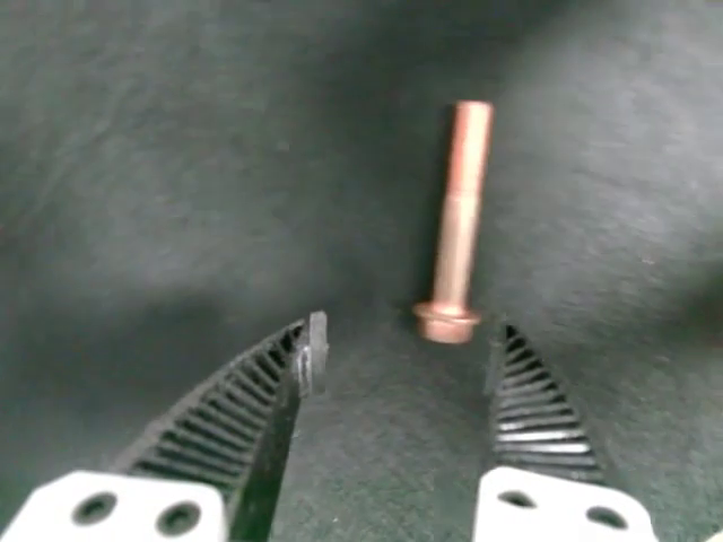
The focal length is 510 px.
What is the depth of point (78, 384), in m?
0.195
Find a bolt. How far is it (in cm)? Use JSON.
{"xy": [458, 216], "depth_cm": 16.1}
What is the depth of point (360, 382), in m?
0.186
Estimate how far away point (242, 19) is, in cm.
15.9
